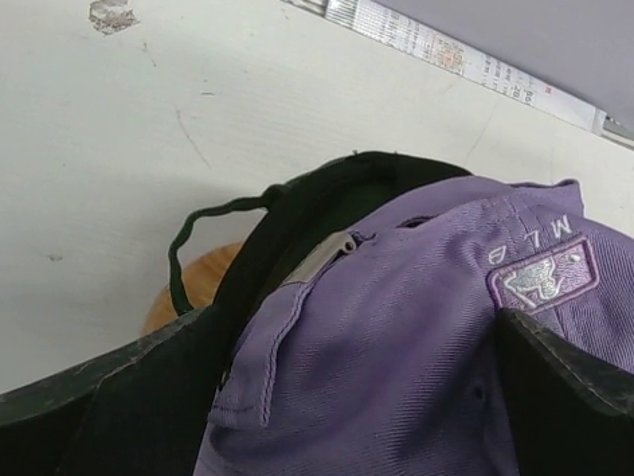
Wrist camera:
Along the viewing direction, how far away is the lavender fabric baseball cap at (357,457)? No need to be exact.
5 inches

